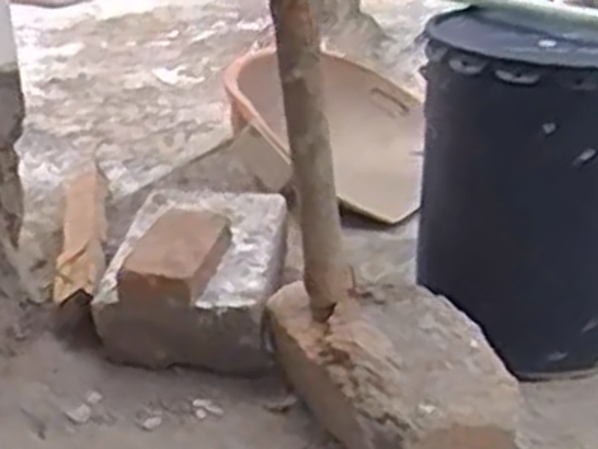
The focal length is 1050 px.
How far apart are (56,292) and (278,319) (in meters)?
0.32

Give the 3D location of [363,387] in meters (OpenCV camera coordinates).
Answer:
(0.063, 0.160, 1.028)

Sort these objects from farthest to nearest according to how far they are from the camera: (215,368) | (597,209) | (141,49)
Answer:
(141,49)
(215,368)
(597,209)

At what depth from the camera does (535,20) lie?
1.22 metres

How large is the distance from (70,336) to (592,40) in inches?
28.01

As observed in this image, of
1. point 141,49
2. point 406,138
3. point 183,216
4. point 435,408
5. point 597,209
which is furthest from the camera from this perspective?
point 141,49

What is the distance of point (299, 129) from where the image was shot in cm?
105.3

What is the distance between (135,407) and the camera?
1.19m

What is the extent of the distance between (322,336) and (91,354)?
1.101 ft

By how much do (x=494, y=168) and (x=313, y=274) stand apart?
0.770 ft

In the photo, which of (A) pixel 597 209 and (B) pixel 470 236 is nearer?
(A) pixel 597 209

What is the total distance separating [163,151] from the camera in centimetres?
193.0

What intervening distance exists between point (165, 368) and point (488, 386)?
0.41 meters

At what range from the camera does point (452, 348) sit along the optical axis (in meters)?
1.06

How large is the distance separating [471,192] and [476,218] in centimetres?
3.2

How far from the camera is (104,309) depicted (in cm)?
125.1

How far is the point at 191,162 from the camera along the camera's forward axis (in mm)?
1923

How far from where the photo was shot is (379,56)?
99.37 inches

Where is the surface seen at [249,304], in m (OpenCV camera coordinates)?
(-0.057, 0.093, 1.215)

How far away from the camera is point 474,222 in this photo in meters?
1.24

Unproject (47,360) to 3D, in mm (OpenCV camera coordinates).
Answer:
(-308, 166, 1272)

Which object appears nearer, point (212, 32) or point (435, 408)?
point (435, 408)

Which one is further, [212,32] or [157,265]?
[212,32]
